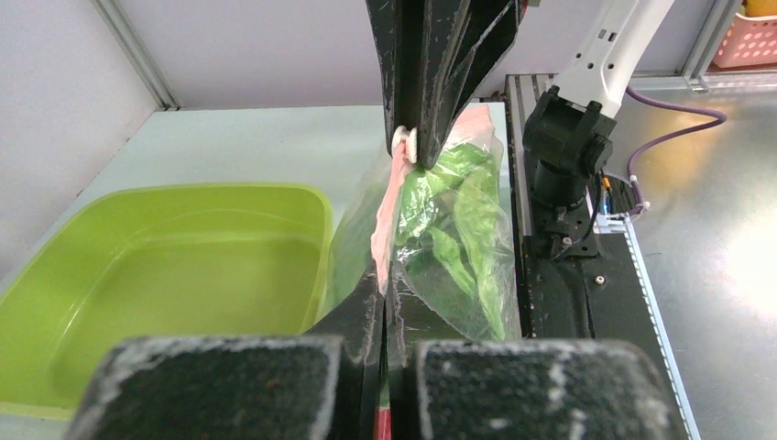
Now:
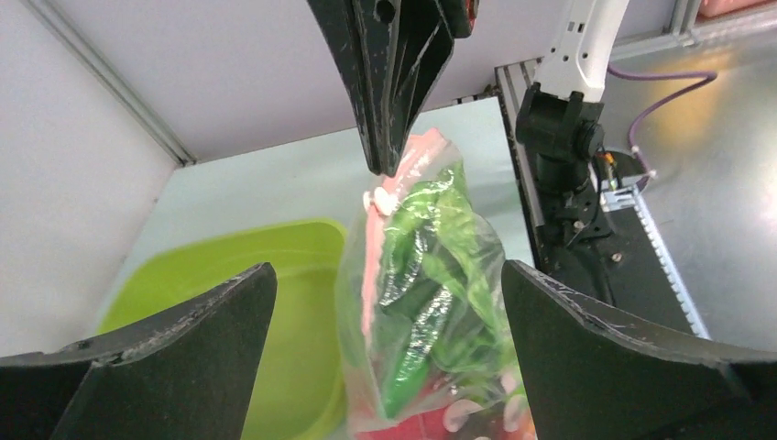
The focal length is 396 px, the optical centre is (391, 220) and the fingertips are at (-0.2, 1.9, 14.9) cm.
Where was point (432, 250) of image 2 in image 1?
[438, 224]
